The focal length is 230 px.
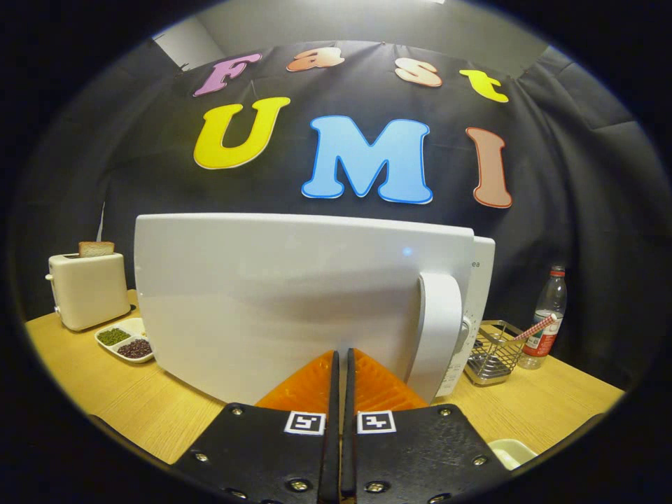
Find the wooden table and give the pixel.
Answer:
(103, 399)

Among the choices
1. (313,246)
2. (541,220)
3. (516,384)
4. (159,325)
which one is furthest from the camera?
(541,220)

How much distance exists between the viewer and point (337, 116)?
557mm

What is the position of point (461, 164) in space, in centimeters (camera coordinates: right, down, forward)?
(34.5, -28.4, 52.7)

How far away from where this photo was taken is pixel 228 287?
0.500ft

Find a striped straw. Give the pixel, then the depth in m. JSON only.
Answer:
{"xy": [533, 327], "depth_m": 0.207}

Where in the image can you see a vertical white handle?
(440, 329)

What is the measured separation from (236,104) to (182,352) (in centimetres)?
81.6

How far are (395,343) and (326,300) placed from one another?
0.06 meters

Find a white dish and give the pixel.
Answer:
(512,451)

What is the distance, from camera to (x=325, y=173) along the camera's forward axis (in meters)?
0.55

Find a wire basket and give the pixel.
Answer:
(495, 350)

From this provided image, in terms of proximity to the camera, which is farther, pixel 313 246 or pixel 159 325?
pixel 159 325

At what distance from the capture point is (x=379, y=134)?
1.800ft

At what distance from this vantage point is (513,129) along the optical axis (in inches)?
19.92

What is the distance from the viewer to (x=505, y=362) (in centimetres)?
24.4

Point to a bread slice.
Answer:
(96,248)

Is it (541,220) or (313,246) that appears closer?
(313,246)

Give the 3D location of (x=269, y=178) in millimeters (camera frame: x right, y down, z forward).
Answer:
(-175, -223, 558)

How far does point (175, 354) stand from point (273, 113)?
724mm

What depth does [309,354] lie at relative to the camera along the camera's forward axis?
146 millimetres

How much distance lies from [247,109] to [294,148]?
0.28 metres

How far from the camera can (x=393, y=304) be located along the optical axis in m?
0.14
